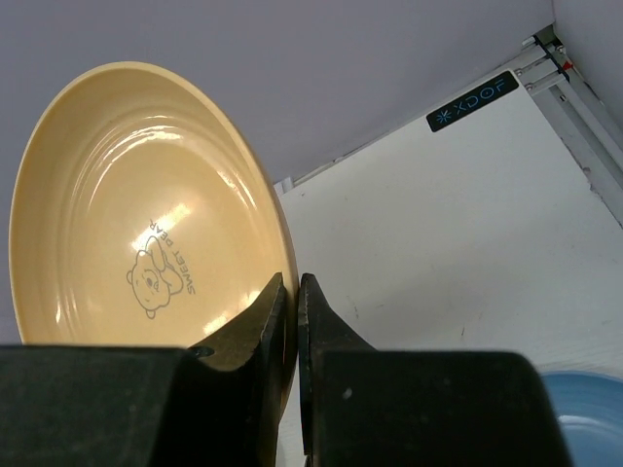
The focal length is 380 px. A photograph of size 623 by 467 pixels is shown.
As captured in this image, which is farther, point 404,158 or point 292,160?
point 292,160

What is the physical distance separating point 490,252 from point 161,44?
42.6cm

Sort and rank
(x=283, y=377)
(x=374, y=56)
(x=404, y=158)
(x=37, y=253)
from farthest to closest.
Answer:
(x=404, y=158)
(x=374, y=56)
(x=37, y=253)
(x=283, y=377)

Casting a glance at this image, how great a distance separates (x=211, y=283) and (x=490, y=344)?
30.3 centimetres

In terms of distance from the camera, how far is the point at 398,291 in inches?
17.53

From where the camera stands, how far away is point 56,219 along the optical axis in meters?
0.22

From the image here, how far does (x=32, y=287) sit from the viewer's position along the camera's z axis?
8.73 inches

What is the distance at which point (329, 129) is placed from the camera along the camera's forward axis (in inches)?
22.32

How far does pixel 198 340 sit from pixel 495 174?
382 mm

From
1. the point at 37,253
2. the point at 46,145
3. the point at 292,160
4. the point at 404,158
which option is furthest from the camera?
the point at 292,160

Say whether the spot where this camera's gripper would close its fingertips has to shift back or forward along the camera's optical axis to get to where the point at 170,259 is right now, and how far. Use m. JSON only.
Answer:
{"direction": "forward", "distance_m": 0.042}

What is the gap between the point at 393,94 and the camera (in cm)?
52.5

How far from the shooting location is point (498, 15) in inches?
17.44

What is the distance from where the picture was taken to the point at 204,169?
17.7 cm

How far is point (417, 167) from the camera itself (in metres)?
0.50

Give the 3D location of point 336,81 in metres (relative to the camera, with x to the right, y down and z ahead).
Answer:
(0.032, -0.206, 0.494)

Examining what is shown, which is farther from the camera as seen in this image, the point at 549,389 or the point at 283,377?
the point at 283,377

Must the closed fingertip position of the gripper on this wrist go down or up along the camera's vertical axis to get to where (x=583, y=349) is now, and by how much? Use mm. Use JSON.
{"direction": "down", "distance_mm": 79}

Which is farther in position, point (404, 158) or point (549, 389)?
point (404, 158)

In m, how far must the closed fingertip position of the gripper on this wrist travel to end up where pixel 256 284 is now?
0.03

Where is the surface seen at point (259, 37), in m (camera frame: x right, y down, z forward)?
(-0.060, -0.230, 0.431)

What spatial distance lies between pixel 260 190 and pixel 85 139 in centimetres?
12.7

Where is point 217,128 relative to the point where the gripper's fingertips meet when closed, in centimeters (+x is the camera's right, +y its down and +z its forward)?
(-3.4, -6.3, 1.2)

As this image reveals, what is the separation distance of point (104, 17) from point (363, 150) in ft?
1.15

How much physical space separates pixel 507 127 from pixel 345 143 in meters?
0.23

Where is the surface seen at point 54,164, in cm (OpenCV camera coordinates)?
(-14.2, -4.1, 20.8)

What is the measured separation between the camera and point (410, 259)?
17.83 inches
